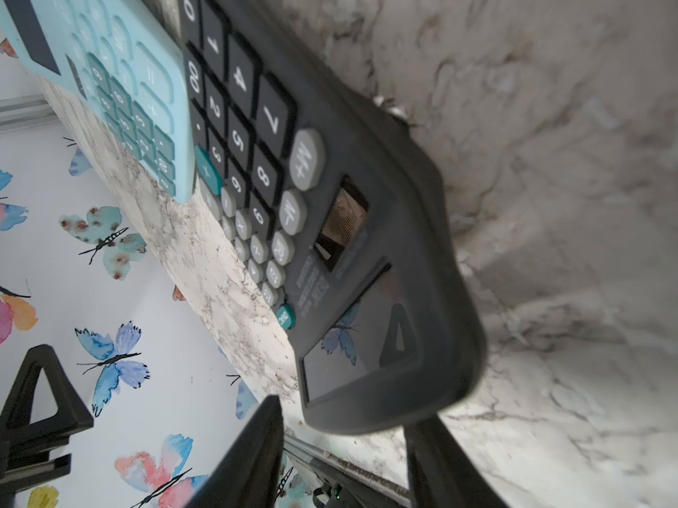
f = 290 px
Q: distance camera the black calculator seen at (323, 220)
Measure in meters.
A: I'd say 0.084 m.
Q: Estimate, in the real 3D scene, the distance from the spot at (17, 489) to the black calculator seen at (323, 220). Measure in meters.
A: They're about 0.280 m apart.
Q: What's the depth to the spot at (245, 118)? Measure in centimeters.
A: Looks like 9.5 cm.
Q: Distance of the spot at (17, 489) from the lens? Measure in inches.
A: Somewhere near 7.4 in.
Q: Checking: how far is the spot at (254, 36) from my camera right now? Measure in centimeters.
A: Maybe 7.6 cm.
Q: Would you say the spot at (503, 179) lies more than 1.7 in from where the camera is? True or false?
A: True
